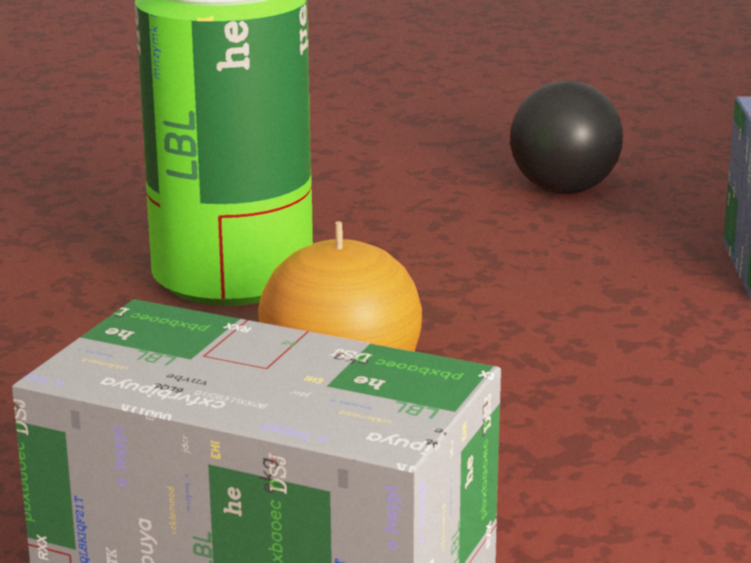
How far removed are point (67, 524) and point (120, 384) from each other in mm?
48

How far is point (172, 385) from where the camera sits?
48.2 centimetres

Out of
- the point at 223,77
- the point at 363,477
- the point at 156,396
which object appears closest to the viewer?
the point at 363,477

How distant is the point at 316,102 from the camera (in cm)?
98.9

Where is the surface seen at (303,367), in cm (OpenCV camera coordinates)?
(-2.1, 2.6, 49.2)

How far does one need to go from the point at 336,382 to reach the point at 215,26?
229 millimetres

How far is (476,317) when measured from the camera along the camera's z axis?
2.318 ft

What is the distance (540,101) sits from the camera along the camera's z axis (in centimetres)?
81.9

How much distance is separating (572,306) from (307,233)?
0.392 feet

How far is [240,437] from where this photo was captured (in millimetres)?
456

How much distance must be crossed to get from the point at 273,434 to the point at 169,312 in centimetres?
8.9

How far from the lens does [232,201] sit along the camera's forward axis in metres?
0.693

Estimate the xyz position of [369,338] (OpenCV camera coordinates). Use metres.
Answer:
(-0.002, 0.021, 0.609)

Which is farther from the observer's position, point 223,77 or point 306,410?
point 223,77

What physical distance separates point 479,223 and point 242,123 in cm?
16.8

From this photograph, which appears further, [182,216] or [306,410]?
[182,216]

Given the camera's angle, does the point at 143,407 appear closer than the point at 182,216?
Yes

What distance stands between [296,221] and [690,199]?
228 millimetres

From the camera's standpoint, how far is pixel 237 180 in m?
0.690

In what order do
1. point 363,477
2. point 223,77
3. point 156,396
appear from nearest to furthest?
point 363,477 → point 156,396 → point 223,77

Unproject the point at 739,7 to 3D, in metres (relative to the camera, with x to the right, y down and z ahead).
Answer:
(0.262, -0.197, 1.194)

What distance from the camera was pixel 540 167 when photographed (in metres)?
0.819

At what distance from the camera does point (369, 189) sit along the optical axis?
851mm
